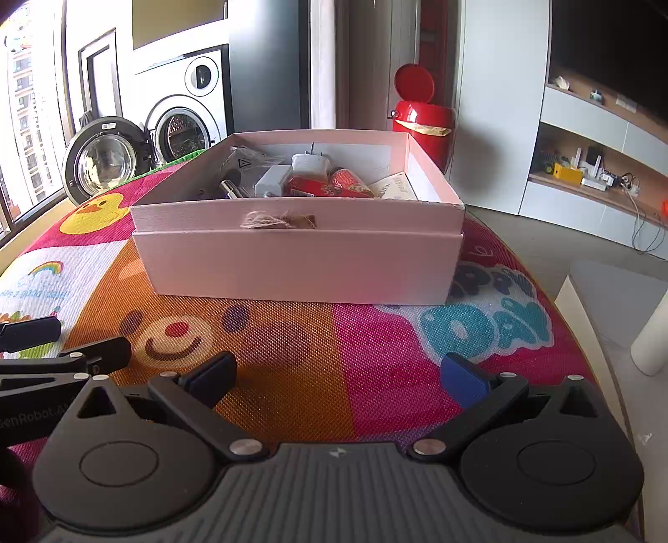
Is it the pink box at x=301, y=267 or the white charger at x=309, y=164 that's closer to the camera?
The pink box
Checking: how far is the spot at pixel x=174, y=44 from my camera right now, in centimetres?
95.9 centimeters
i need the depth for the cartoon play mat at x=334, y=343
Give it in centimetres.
16.6 centimeters
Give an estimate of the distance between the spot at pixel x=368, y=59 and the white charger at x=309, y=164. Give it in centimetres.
116.7 centimeters
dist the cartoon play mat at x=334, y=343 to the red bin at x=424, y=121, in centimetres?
107.7 centimeters
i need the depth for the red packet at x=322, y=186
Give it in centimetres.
24.9 centimeters
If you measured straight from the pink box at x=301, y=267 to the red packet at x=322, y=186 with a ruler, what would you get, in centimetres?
10.4 centimeters
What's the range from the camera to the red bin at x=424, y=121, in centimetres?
99.4 centimeters
